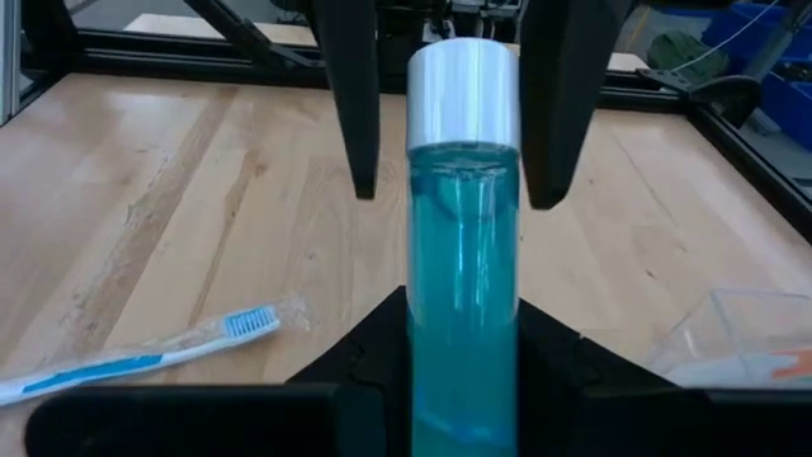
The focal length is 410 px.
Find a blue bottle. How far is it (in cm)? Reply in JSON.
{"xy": [463, 75], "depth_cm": 7.4}
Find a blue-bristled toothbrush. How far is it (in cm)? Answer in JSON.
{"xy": [226, 331], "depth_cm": 23.7}
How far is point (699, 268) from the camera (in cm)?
32.2
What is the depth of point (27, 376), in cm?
21.7
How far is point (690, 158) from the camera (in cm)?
44.0
